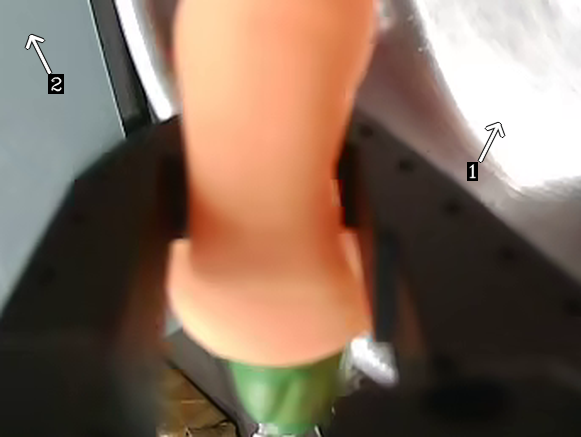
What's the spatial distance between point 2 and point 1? About 0.292 meters
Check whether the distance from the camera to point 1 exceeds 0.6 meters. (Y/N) N
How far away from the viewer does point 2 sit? About 0.408 meters
